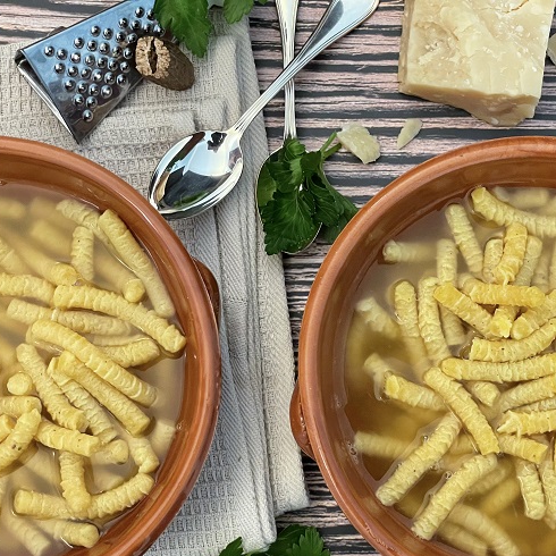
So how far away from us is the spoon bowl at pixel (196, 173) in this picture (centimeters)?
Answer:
Maybe 55.3 cm.
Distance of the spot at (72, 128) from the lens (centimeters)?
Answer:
Depth: 55.4 cm.
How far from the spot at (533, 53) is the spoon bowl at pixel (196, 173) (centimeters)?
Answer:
I get 17.1 cm.
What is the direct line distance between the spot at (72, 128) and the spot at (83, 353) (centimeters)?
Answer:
About 12.3 cm.
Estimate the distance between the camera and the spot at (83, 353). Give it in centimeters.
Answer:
49.3 cm, roughly.
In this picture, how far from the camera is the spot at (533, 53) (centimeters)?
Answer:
It's 55.7 cm away.
